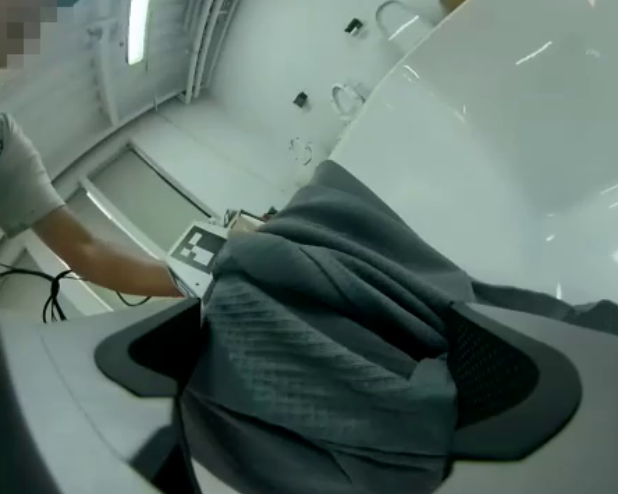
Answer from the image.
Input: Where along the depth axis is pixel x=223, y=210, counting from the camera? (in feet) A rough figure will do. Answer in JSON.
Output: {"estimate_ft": 8}
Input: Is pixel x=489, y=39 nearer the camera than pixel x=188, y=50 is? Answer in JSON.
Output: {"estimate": true}
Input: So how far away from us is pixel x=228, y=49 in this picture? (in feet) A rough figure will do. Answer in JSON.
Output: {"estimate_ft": 6}
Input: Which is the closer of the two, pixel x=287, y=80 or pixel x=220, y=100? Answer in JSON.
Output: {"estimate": "pixel x=287, y=80"}
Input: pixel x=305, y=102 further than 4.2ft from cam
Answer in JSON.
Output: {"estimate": true}
